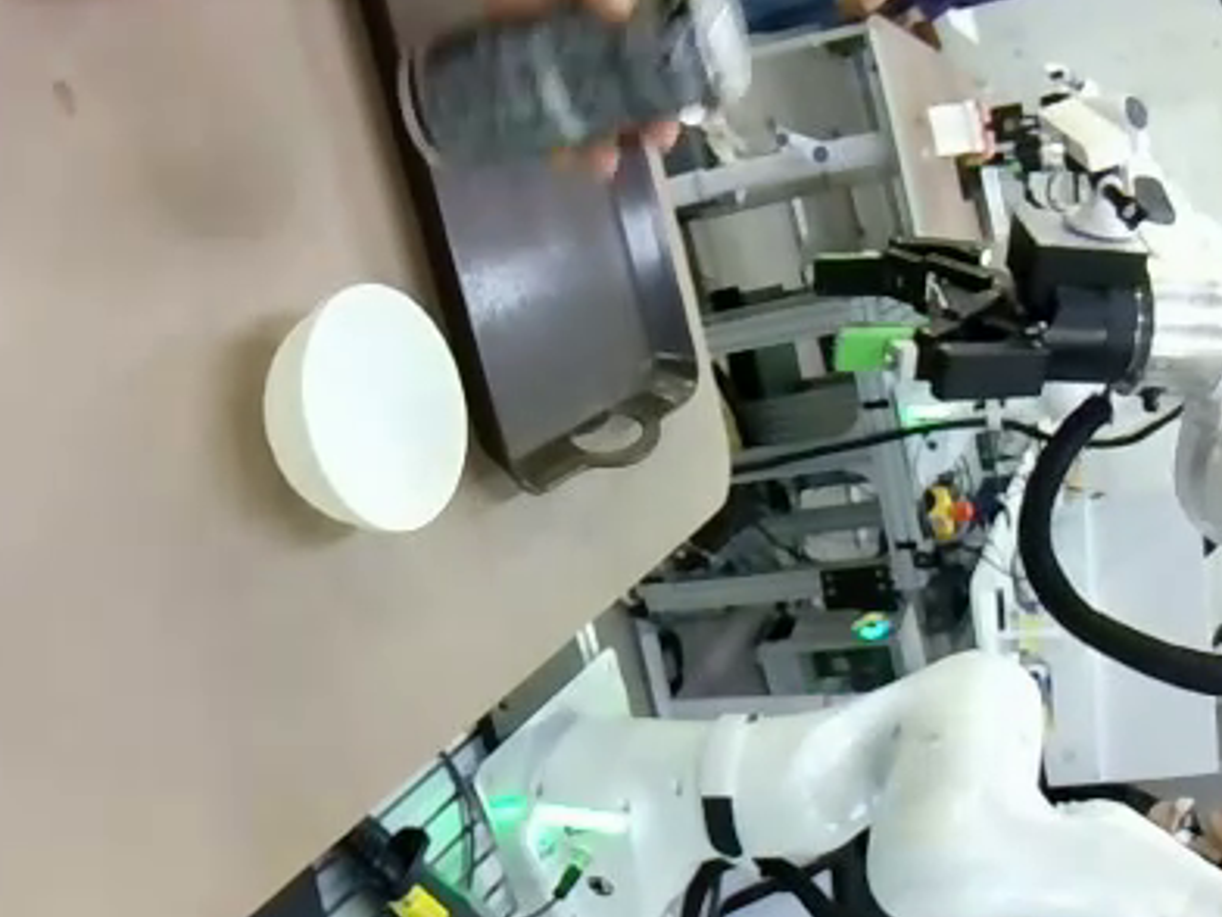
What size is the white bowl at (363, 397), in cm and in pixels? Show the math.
Real size ~ 12.0 cm
Edge pixels: (364, 285), (364, 528)
Size in the image = 528 - 285 = 243 px
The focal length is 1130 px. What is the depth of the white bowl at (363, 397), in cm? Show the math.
Distance from the camera = focal length * real size / size in the image = 1130 * 12.0 / 243 = 55.8 cm
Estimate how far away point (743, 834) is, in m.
0.919
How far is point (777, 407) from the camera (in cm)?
279.4
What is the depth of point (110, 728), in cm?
46.0
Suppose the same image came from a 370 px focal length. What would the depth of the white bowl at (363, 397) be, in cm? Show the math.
Distance from the camera = focal length * real size / size in the image = 370 * 12.0 / 243 = 18.3 cm
